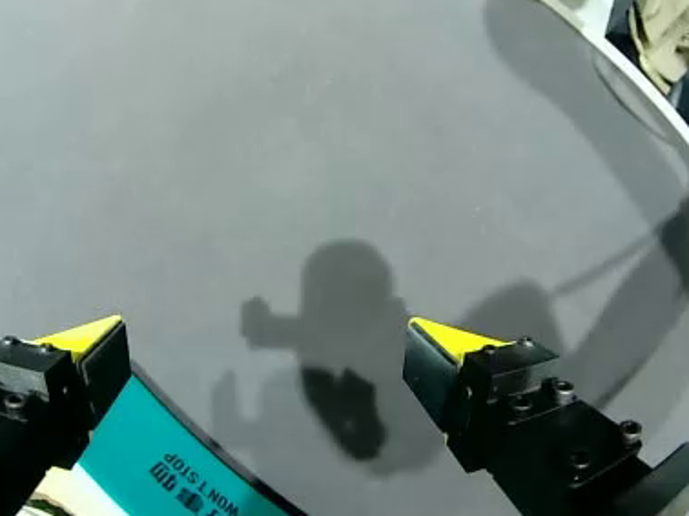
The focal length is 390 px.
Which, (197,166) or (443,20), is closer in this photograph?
(197,166)

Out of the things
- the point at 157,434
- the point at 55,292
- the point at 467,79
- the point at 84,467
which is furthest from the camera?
the point at 467,79

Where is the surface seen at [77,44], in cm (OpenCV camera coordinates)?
(-31.4, -24.4, 32.4)

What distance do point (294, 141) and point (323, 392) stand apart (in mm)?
216

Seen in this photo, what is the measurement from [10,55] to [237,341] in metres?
0.483

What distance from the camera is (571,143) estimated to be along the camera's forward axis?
13.68 inches

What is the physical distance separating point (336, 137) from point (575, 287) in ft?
0.890

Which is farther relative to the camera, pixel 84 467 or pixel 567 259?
pixel 567 259

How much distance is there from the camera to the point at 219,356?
0.299 metres

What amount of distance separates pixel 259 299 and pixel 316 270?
5.1cm

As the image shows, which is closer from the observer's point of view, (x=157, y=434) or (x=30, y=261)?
(x=157, y=434)

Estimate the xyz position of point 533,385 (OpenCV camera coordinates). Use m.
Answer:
(0.045, 0.032, 0.081)

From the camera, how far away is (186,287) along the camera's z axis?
304 mm

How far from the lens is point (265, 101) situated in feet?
1.081

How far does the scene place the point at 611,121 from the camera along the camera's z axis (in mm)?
357

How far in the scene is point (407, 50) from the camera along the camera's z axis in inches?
13.69

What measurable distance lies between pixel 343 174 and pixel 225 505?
28.4 cm

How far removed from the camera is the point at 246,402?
29.6 cm

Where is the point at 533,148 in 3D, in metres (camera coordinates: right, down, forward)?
(0.192, -0.099, 0.343)

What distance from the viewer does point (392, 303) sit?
31.5 cm

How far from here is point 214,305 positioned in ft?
0.997

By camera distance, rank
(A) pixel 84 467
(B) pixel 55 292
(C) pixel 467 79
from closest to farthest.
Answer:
(A) pixel 84 467
(B) pixel 55 292
(C) pixel 467 79

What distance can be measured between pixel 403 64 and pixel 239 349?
0.304m
